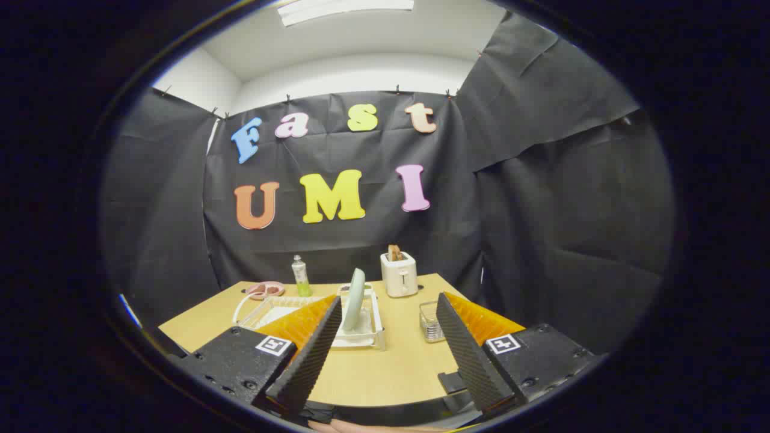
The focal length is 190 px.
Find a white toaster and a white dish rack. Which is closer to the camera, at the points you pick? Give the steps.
White toaster: at (399, 271), depth ≈ 72.3 cm
White dish rack: at (364, 335), depth ≈ 37.6 cm
Compare the depths: 37.6 < 72.3
Closer: white dish rack
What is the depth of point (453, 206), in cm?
110.1
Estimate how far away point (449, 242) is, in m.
1.095
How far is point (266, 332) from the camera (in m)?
0.072
